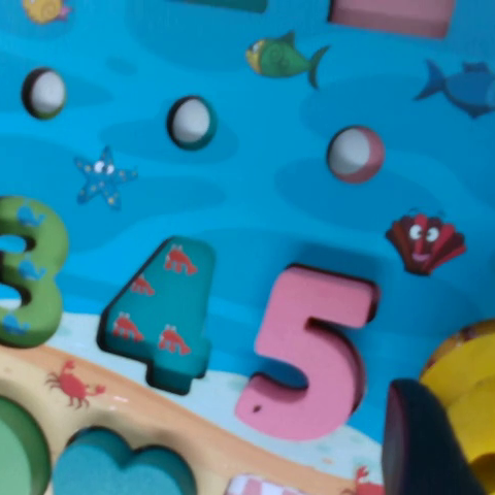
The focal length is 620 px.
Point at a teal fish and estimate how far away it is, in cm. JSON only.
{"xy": [275, 57], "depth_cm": 13.5}
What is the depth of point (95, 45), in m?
0.146
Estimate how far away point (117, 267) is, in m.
0.153
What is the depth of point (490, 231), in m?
0.128
